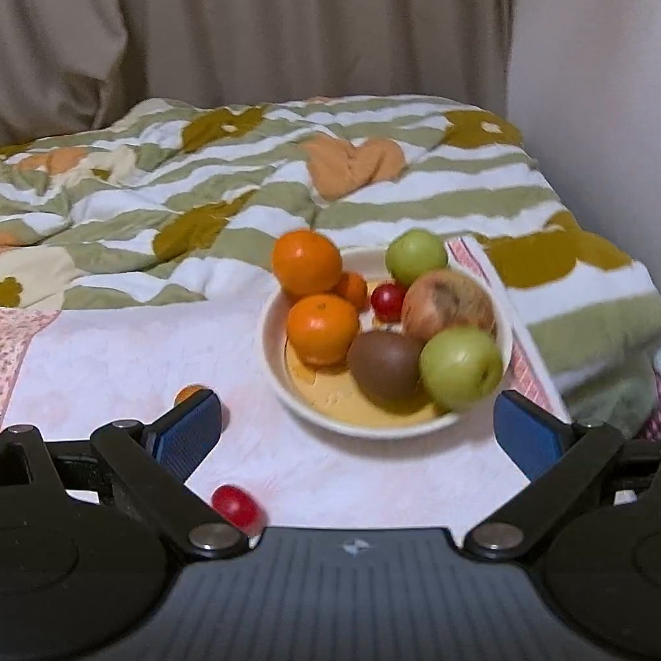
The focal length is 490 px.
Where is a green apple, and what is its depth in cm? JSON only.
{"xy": [460, 364], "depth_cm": 29.5}
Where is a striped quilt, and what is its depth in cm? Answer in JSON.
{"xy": [173, 204], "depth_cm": 93.8}
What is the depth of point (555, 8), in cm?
95.9
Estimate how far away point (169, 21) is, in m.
1.180
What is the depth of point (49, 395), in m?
0.367
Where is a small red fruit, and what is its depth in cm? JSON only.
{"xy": [388, 297], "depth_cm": 40.9}
